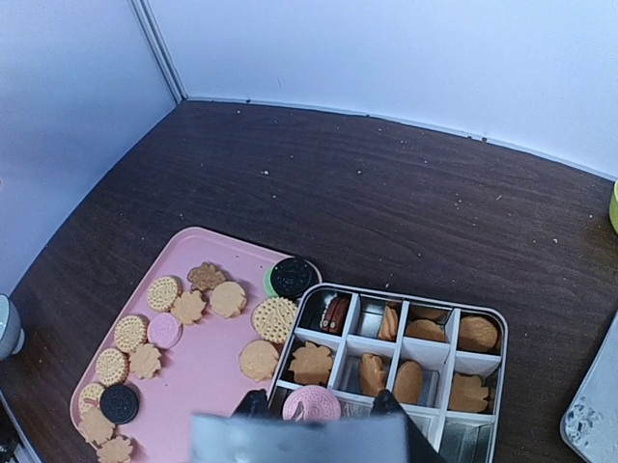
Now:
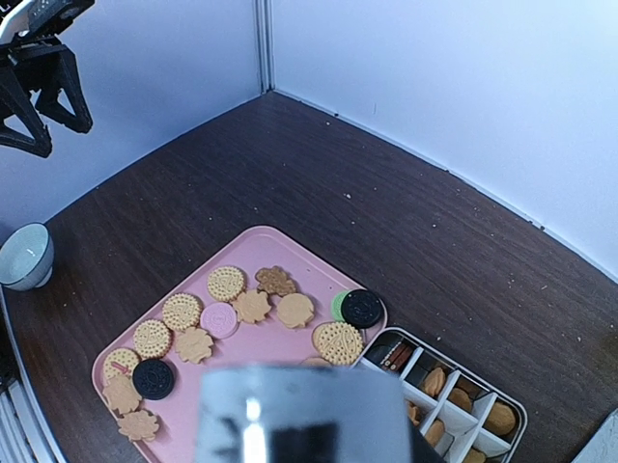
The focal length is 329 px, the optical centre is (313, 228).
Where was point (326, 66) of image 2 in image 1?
[222, 58]
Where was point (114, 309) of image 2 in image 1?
[78, 350]
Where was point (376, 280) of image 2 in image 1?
[306, 245]
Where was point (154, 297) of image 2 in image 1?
[107, 327]
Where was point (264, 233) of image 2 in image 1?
[190, 235]
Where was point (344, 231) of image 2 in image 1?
[266, 208]
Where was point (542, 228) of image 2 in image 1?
[483, 139]
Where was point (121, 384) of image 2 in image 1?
[93, 416]
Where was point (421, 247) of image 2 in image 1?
[349, 197]
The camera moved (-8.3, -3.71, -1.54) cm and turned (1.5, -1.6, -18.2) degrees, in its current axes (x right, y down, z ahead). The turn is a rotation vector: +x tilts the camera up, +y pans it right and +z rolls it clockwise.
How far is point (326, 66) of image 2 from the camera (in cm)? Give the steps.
Same point in image 1: (222, 58)
Lens distortion: too large to triangulate
Depth ≈ 63.0 cm
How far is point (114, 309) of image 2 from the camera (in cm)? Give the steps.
Same point in image 1: (78, 350)
Lens distortion: too large to triangulate
Depth ≈ 36.0 cm
